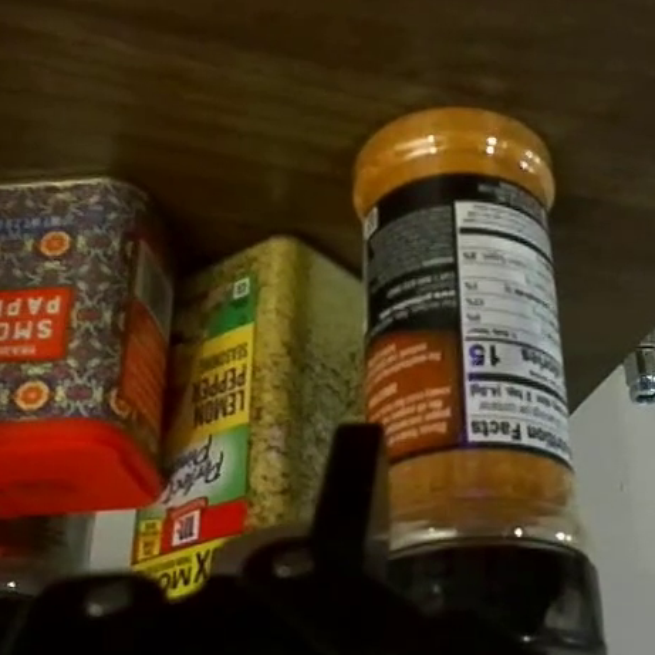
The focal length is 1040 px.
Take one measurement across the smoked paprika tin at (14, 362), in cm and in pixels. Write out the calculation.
Physical size ≈ 8.8 cm
Endpoints: (14, 185), (14, 516)
Size in pixels = 516 − 185 = 331 px
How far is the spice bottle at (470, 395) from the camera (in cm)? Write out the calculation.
Physical size ≈ 4.6 cm
Endpoints: (367, 407), (564, 385)
Size in pixels = √((564 − 367)² + (407 − 385)²) = 198 px
Distance = focal length × physical size / size in pixels = 1040 × 4.6 / 198 = 24.2 cm
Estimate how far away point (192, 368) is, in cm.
30.2
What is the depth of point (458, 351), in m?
0.23
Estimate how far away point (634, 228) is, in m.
0.32
